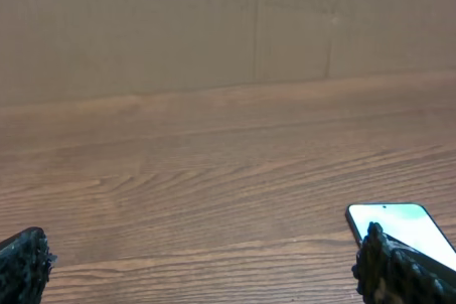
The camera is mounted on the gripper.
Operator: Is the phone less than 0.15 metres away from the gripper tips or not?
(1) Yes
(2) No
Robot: (2)
